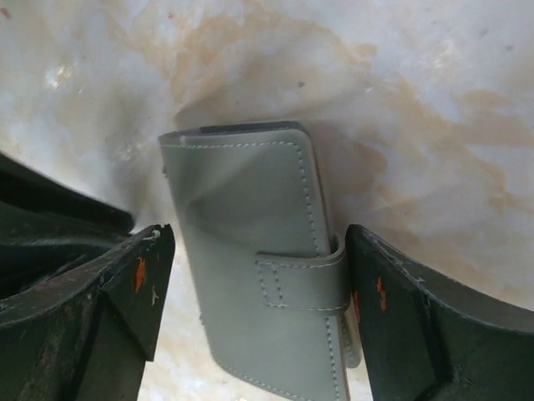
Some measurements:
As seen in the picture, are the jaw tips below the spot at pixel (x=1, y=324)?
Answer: Nope.
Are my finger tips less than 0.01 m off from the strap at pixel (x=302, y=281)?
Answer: nope
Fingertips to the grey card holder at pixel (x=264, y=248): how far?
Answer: The fingertips are 1.1 cm from the grey card holder at pixel (x=264, y=248).
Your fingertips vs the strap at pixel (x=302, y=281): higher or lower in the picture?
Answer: In the picture, the fingertips appear higher than the strap at pixel (x=302, y=281).
